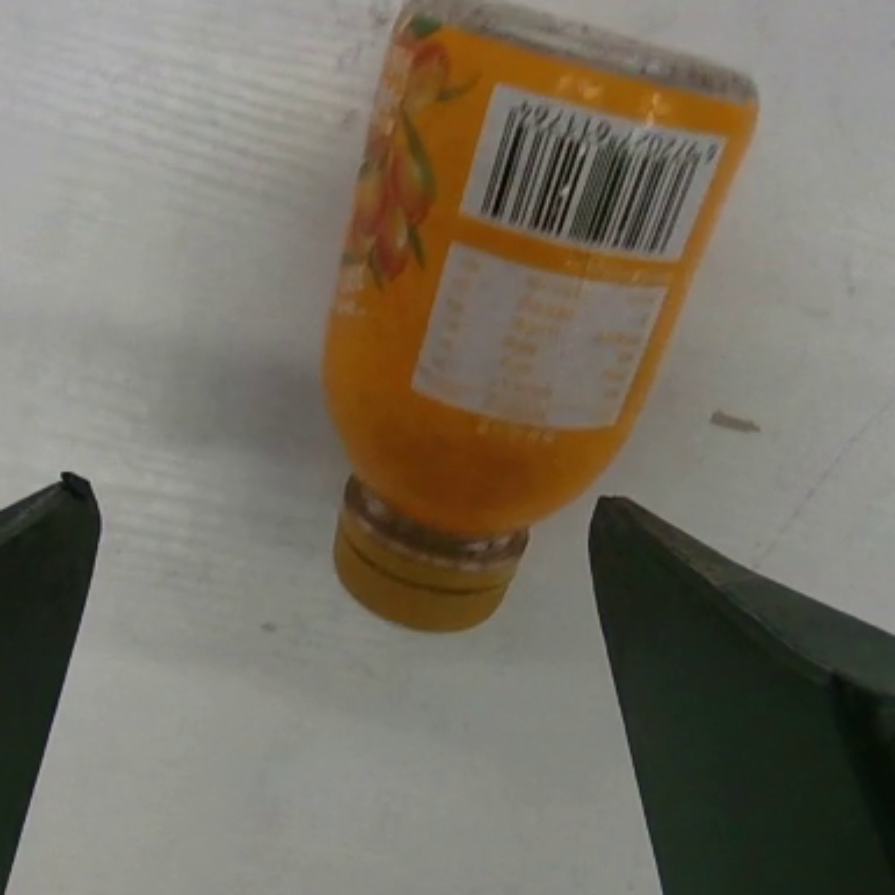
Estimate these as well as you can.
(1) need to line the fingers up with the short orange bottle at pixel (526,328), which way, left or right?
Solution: Right
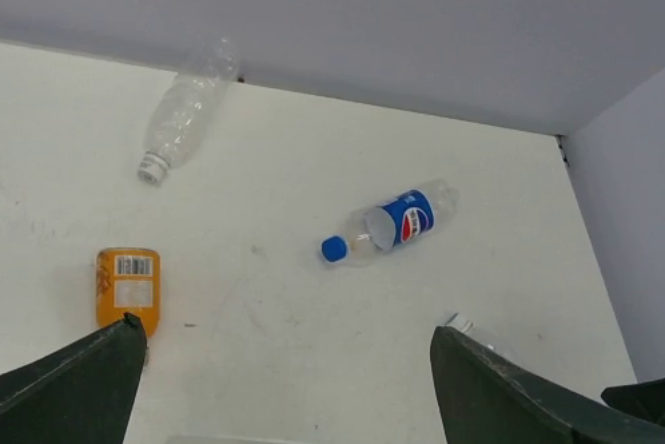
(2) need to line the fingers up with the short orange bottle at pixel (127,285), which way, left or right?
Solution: Left
